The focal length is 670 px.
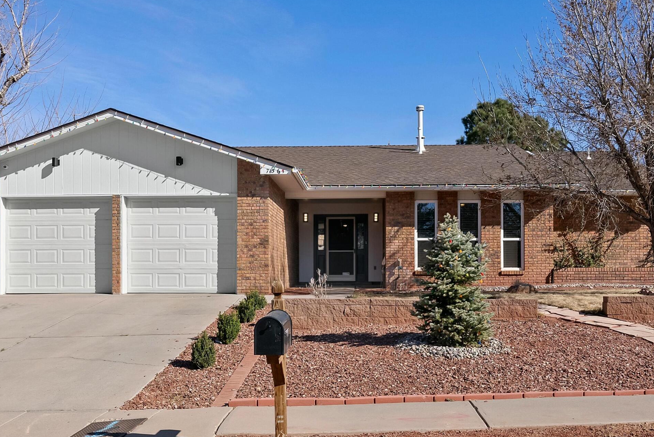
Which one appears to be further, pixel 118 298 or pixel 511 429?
pixel 118 298

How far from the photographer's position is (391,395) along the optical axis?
23.9 ft

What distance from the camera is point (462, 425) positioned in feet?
20.2

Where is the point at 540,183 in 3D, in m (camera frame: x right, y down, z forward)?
(4.26, -0.68, 13.29)

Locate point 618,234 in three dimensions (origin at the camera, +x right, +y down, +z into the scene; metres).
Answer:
(7.81, 0.44, 17.80)

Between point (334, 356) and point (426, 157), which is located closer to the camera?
point (334, 356)

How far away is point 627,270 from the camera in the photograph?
1766 centimetres

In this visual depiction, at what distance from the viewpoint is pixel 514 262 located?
18.1m

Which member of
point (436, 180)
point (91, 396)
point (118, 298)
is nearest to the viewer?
point (91, 396)

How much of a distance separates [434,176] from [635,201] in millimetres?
5086

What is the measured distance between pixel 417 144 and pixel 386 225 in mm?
4906

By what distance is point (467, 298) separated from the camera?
8901 mm

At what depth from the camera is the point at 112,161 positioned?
1534 centimetres

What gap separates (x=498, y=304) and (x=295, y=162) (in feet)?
36.5

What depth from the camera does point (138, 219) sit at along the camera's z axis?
15373 mm

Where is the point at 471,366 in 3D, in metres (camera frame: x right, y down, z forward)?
(1.83, 1.88, 8.34)

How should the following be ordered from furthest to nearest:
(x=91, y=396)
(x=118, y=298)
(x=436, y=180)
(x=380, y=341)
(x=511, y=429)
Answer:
(x=436, y=180) → (x=118, y=298) → (x=380, y=341) → (x=91, y=396) → (x=511, y=429)

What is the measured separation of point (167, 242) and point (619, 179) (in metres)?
9.85

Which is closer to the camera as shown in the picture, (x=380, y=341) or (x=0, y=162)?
(x=380, y=341)

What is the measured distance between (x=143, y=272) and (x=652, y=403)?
37.2 feet

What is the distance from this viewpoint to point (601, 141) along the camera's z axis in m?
12.5

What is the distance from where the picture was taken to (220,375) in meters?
8.45

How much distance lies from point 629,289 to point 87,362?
1284cm
